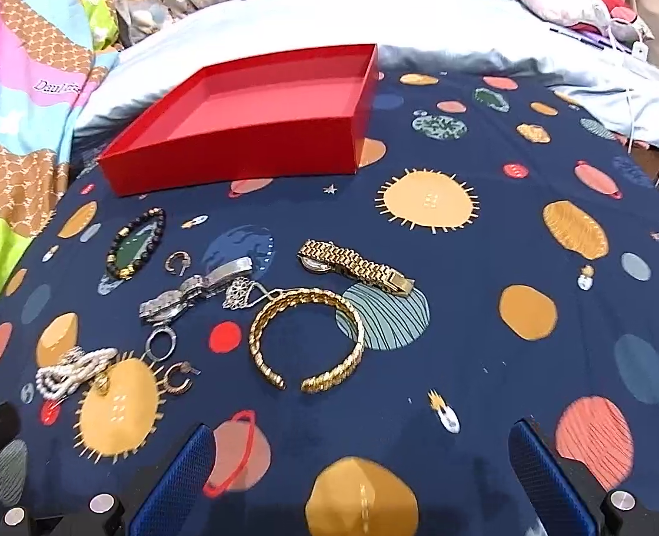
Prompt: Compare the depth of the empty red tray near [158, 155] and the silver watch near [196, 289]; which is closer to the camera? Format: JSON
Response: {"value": "silver watch"}

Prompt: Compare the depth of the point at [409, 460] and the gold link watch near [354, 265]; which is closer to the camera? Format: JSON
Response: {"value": "point at [409, 460]"}

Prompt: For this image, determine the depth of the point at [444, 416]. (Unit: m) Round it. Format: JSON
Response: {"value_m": 0.15}

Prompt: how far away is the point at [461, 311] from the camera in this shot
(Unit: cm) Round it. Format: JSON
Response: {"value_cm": 18}

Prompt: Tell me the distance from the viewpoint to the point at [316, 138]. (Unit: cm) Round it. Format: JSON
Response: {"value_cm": 26}

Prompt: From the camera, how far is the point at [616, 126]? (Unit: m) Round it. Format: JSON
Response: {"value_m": 0.41}

